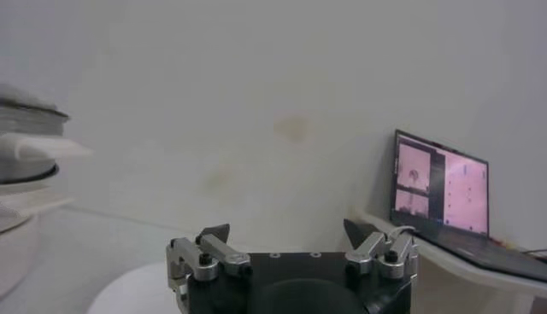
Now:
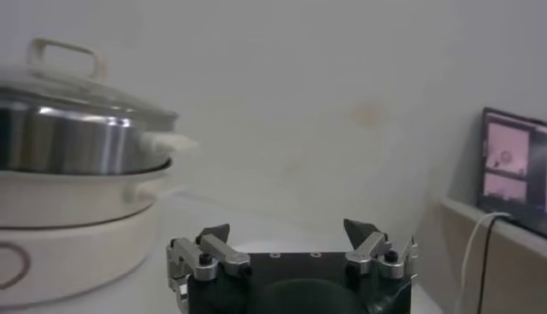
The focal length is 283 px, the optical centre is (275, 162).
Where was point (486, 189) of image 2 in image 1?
[397, 204]
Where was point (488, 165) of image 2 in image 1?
[399, 182]
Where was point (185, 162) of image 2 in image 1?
[93, 173]
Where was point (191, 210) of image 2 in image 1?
[95, 228]
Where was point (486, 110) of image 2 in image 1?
[397, 132]
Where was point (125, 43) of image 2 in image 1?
[20, 32]
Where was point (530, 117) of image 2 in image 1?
[431, 140]
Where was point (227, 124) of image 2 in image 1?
[146, 132]
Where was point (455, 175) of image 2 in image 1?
[372, 191]
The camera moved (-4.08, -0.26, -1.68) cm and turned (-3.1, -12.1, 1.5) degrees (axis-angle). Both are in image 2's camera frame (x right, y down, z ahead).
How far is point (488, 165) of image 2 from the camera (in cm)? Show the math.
Match in image 1: (399, 182)
Lens distortion: small
Without the rotation = (399, 182) rotated by (3.1, 12.1, -1.5) degrees = (479, 164)
Shift in x = 479 − 488 = -9 px, too small to triangulate
Depth ≈ 68.6 cm
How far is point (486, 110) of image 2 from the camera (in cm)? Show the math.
Match in image 1: (397, 132)
Lens distortion: small
Without the rotation = (397, 132) rotated by (3.1, 12.1, -1.5) degrees = (477, 107)
Shift in x = 477 − 486 = -9 px, too small to triangulate
Depth ≈ 71.7 cm
